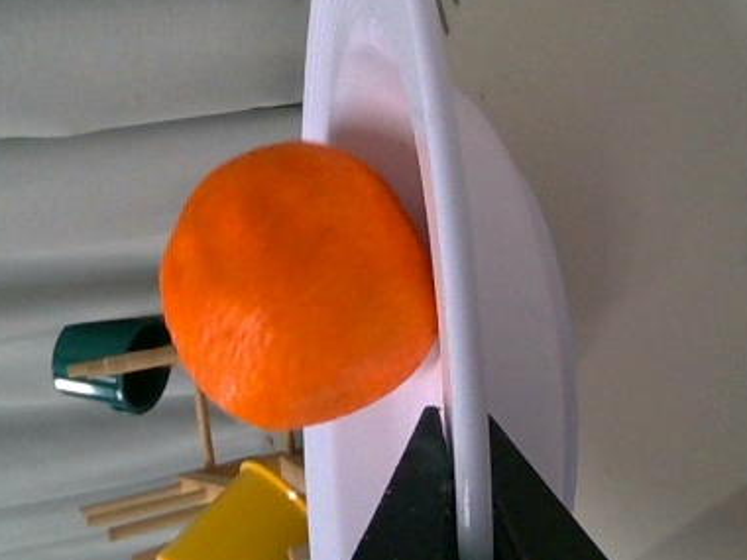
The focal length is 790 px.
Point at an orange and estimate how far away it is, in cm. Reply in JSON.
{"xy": [295, 281], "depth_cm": 15.5}
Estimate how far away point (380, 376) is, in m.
0.163
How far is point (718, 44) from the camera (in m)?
0.135
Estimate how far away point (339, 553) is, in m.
0.217
